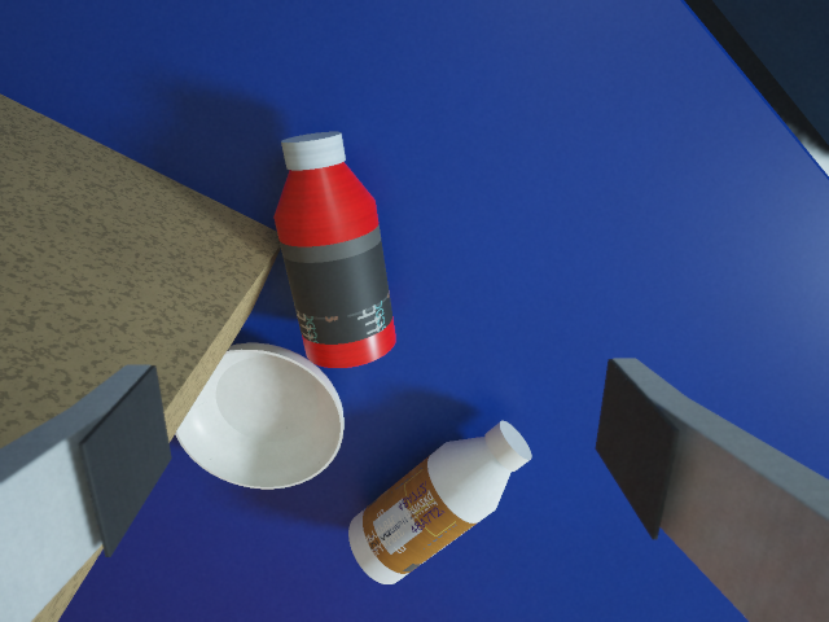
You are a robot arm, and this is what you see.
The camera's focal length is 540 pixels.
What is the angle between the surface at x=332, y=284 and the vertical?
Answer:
87 deg
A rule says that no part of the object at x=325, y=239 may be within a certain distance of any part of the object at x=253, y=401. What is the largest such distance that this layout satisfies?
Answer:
1.0 cm
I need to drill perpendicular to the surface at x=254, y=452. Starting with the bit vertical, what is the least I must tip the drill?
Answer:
35 deg
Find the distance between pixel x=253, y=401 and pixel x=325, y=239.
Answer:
15.3 cm
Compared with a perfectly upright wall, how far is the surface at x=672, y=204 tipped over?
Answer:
90 deg
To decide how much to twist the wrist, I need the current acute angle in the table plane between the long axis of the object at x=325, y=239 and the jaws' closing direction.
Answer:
82 deg
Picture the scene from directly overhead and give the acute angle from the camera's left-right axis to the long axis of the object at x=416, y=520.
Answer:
46 deg
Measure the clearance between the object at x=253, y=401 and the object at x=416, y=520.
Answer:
4.9 cm
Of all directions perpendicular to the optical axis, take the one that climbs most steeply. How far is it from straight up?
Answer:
64 deg
